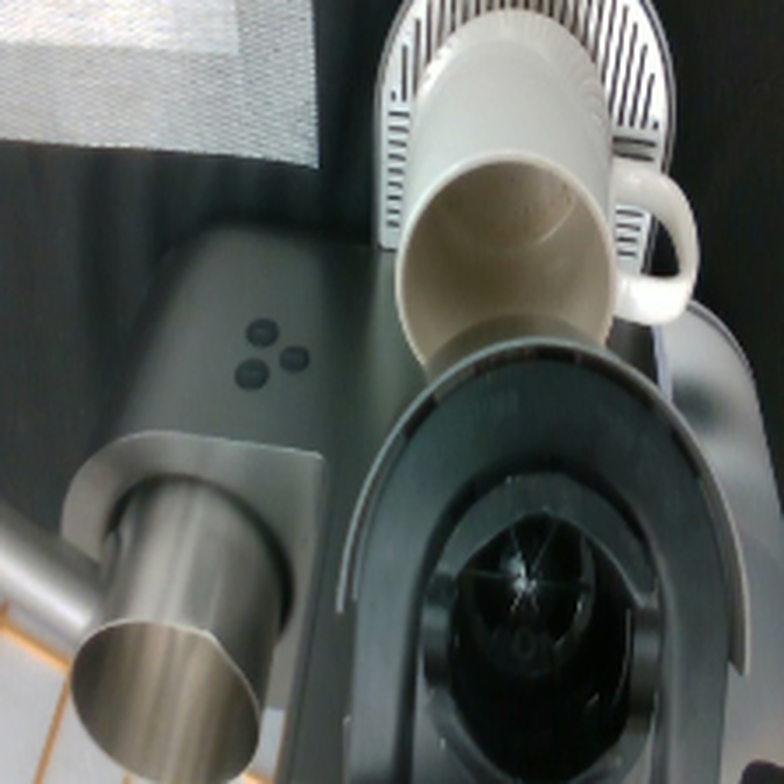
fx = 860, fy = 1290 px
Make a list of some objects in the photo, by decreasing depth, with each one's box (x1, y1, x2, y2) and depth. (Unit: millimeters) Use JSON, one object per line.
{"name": "white woven placemat", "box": [0, 0, 318, 168], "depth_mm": 473}
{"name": "white mug", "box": [396, 10, 700, 364], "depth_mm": 444}

